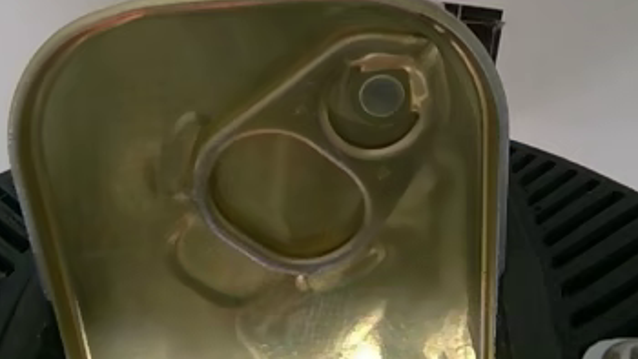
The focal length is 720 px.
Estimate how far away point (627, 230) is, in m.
0.087
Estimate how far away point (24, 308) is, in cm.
8.0
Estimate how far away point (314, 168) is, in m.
0.082
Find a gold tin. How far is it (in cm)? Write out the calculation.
Pixel: (288, 310)
Edge pixels: (35, 249), (496, 249)
Span in pixels = 496 - 35 = 461 px
Real span ~ 5.3 cm
Depth = focal length * real span / span in pixels = 720 * 5.3 / 461 = 8.3 cm
